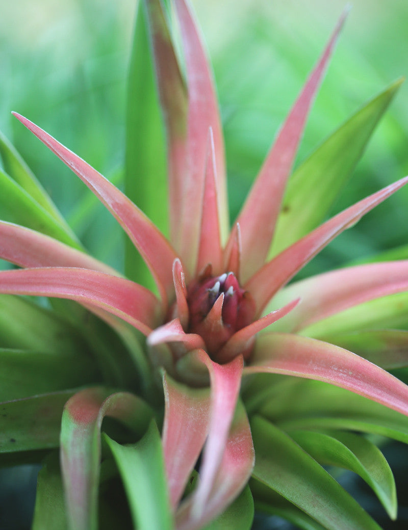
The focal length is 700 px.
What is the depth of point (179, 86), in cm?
23.6
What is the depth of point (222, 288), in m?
0.21
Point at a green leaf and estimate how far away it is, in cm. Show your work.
Pixel: (327, 173)
Edge pixels: (269, 256), (400, 79)
Size in pixels = sqrt((400 - 269)^2 + (256 - 79)^2) = 220 px
Actual size: about 7.8 cm
Depth = focal length * actual size / size in pixels = 700 * 7.8 / 220 = 24.8 cm
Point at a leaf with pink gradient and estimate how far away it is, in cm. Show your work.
Pixel: (277, 173)
Edge pixels: (244, 281), (345, 11)
Size in pixels = sqrt((345 - 244)^2 + (281 - 11)^2) = 288 px
Actual size: about 9.5 cm
Depth = focal length * actual size / size in pixels = 700 * 9.5 / 288 = 23.1 cm
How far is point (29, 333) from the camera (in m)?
0.22
